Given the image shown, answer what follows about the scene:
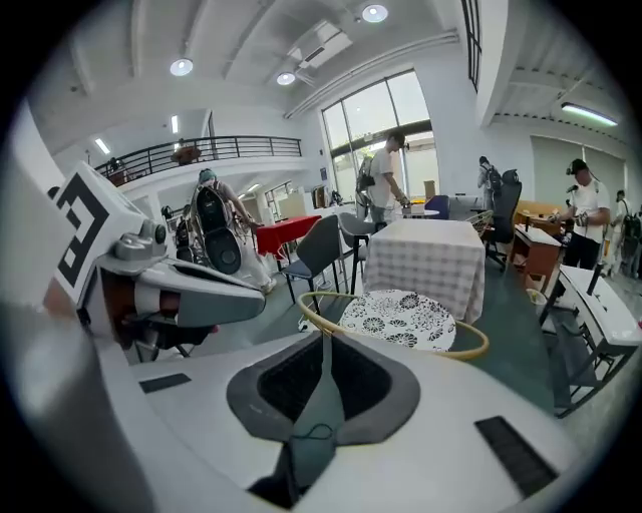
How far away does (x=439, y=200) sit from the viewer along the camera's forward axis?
72.66 inches

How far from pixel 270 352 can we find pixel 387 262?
0.92 meters

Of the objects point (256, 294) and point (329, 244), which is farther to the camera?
point (329, 244)

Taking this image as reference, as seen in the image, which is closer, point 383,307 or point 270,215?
point 383,307

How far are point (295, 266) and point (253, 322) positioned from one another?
674 mm

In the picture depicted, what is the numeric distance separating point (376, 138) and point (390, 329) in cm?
528.3

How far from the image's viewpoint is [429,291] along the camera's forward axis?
2.464ft

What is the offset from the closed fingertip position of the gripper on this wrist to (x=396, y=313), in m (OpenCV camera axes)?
(0.308, 0.180, 0.461)

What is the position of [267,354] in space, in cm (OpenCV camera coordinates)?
(-2.9, 5.0, 6.7)

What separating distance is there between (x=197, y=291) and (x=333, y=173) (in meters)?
5.85

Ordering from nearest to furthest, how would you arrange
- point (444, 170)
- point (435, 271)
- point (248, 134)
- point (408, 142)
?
1. point (435, 271)
2. point (444, 170)
3. point (408, 142)
4. point (248, 134)

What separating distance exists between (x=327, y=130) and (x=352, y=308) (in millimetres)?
6238

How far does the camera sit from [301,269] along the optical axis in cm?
126.0

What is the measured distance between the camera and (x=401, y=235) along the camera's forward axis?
2.793 ft

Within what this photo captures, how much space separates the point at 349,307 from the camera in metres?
0.61

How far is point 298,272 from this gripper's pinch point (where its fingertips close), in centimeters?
112.8

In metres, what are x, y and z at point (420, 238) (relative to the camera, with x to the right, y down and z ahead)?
(0.539, -0.099, 0.753)

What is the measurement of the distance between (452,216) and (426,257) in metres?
3.74

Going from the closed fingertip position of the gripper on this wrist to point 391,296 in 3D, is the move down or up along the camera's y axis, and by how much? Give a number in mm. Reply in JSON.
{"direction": "down", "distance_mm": 129}

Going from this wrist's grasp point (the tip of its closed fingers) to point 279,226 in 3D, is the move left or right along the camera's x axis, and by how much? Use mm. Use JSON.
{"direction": "left", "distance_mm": 492}

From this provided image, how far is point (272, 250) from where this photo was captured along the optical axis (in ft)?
5.70

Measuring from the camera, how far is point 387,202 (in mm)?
1660

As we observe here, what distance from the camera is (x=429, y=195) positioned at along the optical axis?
3296 millimetres

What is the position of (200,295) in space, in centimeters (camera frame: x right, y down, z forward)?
(-7.9, 2.5, 8.0)

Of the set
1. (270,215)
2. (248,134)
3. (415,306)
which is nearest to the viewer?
(415,306)

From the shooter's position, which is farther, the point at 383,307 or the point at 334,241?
the point at 334,241

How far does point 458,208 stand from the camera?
9.561ft
